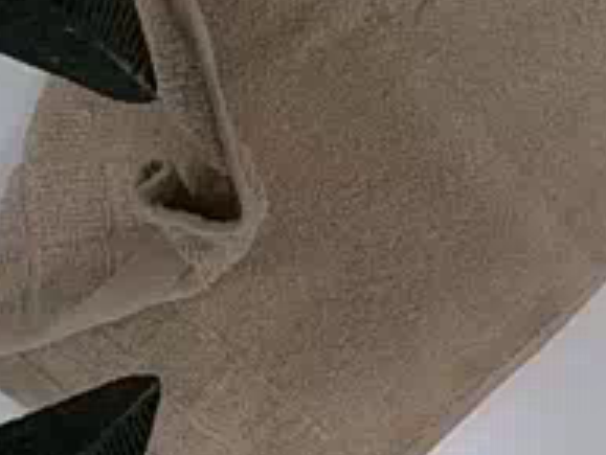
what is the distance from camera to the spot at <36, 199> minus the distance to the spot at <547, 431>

-56 mm

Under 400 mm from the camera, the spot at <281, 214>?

Yep

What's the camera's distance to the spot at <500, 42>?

280 mm

